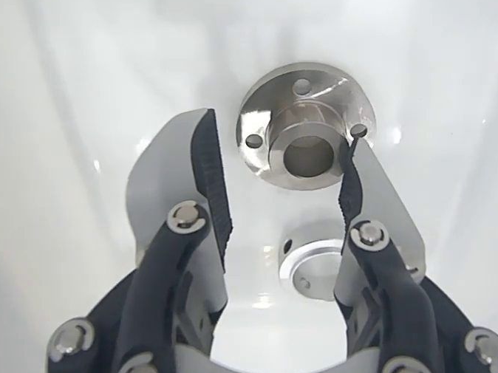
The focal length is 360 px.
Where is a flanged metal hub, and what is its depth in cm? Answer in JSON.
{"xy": [302, 115], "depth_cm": 13.0}
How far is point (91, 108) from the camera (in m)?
0.144
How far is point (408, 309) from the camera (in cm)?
7.1
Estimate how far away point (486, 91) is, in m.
0.143
